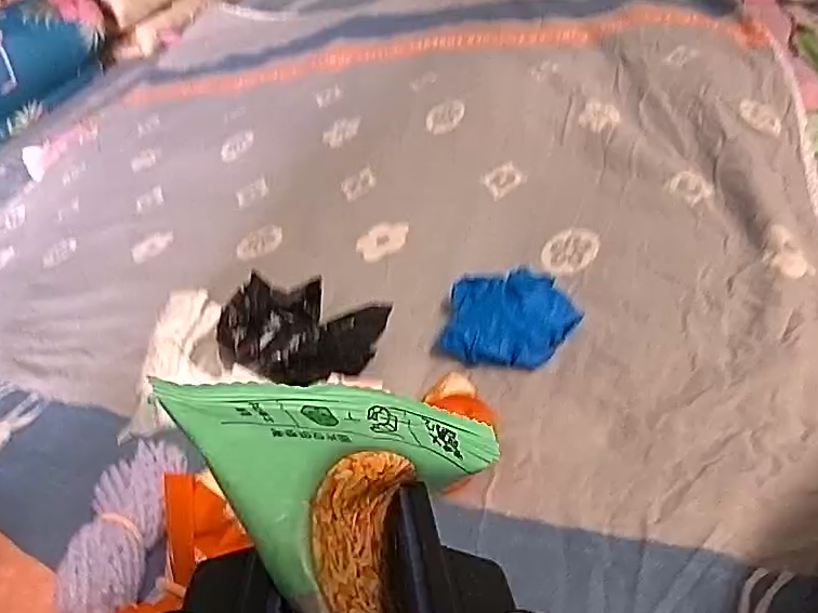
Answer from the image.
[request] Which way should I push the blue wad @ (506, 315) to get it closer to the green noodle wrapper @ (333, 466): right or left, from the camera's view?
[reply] left
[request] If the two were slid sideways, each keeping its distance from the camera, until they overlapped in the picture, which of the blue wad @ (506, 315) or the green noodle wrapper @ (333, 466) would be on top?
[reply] the green noodle wrapper
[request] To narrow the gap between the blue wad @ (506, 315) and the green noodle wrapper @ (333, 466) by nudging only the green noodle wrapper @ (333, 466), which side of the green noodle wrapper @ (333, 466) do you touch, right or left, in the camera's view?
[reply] left
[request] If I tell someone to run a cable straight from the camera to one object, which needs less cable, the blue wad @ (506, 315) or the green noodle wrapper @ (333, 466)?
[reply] the green noodle wrapper
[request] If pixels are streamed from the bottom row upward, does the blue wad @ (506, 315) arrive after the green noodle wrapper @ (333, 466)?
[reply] yes
